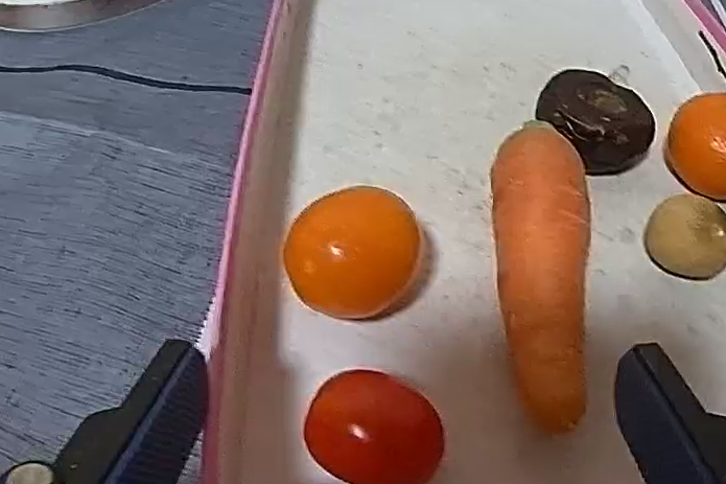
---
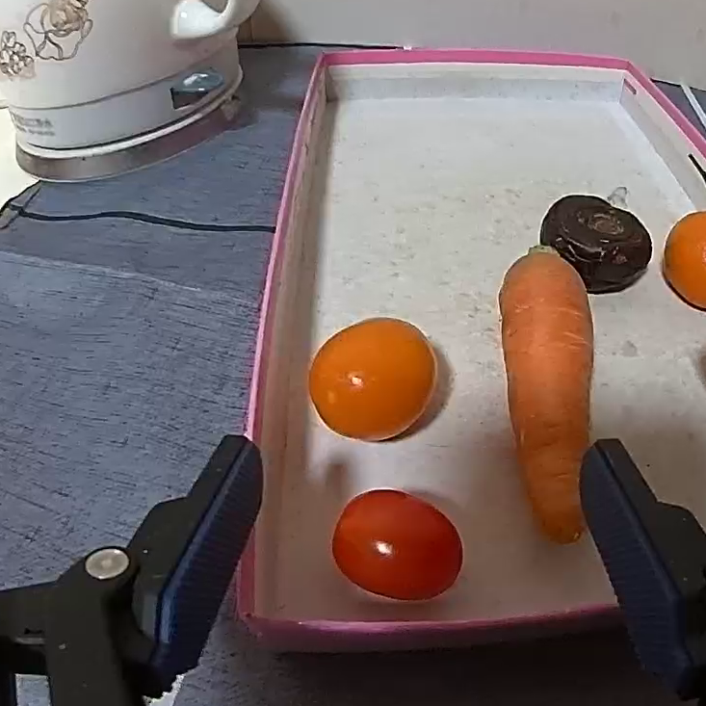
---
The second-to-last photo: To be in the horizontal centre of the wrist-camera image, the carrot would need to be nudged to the left.
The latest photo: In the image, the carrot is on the right.
